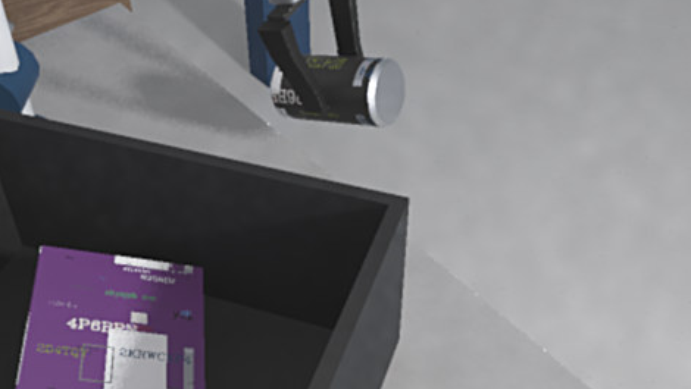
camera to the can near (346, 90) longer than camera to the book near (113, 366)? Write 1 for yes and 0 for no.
1
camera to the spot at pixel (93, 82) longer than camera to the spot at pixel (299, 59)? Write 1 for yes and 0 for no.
1
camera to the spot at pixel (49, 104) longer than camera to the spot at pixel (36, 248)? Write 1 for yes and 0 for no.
1
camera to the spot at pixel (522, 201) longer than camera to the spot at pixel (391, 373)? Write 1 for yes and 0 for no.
1
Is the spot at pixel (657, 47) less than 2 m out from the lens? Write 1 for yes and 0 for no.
0
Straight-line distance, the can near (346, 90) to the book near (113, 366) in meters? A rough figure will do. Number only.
0.35
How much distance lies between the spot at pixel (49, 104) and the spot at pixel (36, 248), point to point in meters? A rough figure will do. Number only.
0.25
